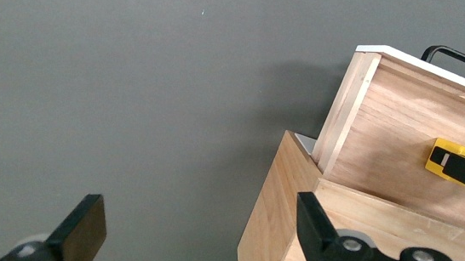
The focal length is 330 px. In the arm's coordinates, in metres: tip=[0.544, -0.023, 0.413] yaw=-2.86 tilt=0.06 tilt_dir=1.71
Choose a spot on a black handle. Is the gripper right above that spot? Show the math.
Black handle: pixel (463, 57)
Where the gripper would land: (219, 89)
Error right in the picture: about 0.323 m
Error up in the picture: about 0.059 m
Picture right, in the arm's axes = (cos(yaw), sin(yaw)) = (cos(-2.86), sin(-2.86)) = (-0.961, -0.278)
Picture up, in the arm's axes = (-sin(yaw), cos(yaw)) = (0.278, -0.961)
Move = error right * picture right + error up * picture up = 0.323 * (-0.961, -0.278) + 0.059 * (0.278, -0.961) = (-0.294, -0.146) m
New position = tip + move = (0.544, -0.023) + (-0.294, -0.146) = (0.250, -0.169) m
Length of the move = sqrt((-0.294)^2 + (-0.146)^2) = 0.328 m
Lined up (within 0.02 m)? 0.328 >= 0.02, so no
